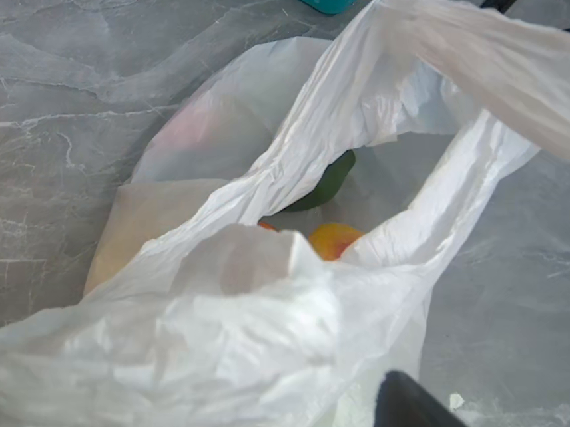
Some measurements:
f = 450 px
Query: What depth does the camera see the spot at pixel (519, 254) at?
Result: 14.9 inches
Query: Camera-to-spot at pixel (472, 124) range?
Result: 9.1 inches
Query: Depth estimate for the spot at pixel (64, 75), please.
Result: 15.8 inches
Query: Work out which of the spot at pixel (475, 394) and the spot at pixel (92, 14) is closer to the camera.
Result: the spot at pixel (475, 394)
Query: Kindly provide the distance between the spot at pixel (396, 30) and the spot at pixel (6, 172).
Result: 13.0 inches
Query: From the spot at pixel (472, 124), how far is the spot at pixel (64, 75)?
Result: 14.1 inches
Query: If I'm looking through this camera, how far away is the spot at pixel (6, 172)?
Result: 13.8 inches
